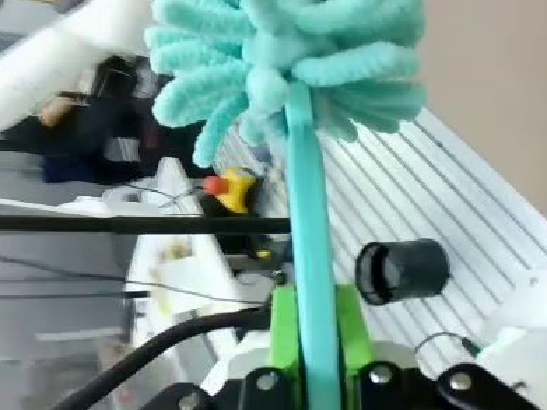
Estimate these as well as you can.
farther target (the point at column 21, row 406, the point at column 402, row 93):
the point at column 21, row 406
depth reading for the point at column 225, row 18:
14.5 cm
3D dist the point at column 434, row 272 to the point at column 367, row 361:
53.4 cm
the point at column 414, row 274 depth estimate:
60.6 cm
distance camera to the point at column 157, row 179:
120.3 cm
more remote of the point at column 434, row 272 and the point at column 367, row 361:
the point at column 434, row 272
